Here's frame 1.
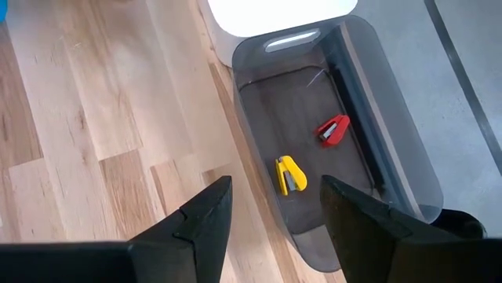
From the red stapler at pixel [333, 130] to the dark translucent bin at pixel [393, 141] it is 0.06 m.
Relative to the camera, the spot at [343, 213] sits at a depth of 0.08 m.
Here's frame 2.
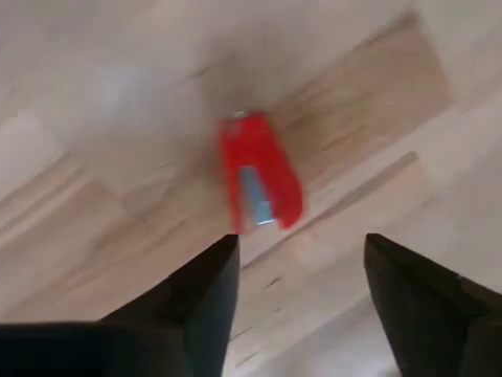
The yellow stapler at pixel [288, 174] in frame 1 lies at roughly 0.26 m from the camera.
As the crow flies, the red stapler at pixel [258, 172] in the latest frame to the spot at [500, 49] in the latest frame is 0.10 m.
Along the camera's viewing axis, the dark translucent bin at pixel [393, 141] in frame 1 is 0.27 m out.
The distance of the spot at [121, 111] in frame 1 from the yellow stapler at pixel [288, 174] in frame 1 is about 0.18 m.
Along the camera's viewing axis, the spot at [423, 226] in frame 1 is 0.06 m out.
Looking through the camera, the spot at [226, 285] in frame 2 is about 0.09 m away.
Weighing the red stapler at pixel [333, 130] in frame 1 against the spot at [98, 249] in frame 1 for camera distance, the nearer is the spot at [98, 249] in frame 1.
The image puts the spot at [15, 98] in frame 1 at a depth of 0.24 m.
